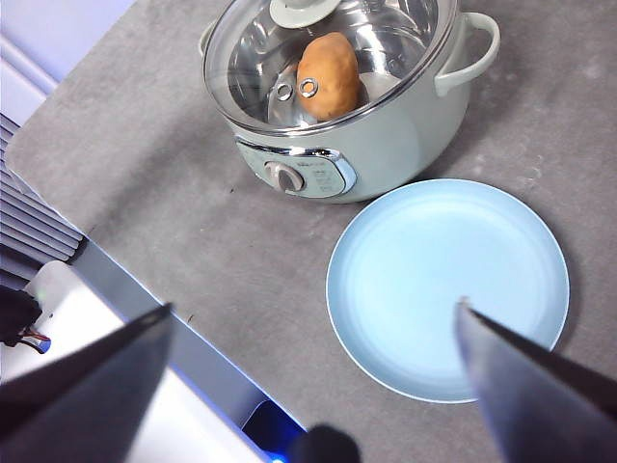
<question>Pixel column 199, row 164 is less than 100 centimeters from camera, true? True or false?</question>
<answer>True</answer>
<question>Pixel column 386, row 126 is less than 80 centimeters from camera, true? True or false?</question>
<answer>True</answer>
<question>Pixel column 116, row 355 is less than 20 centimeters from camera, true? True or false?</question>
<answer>True</answer>
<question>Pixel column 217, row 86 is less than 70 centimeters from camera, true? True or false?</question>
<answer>True</answer>
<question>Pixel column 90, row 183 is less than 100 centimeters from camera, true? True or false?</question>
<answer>True</answer>
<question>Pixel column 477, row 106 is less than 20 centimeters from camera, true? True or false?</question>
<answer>False</answer>
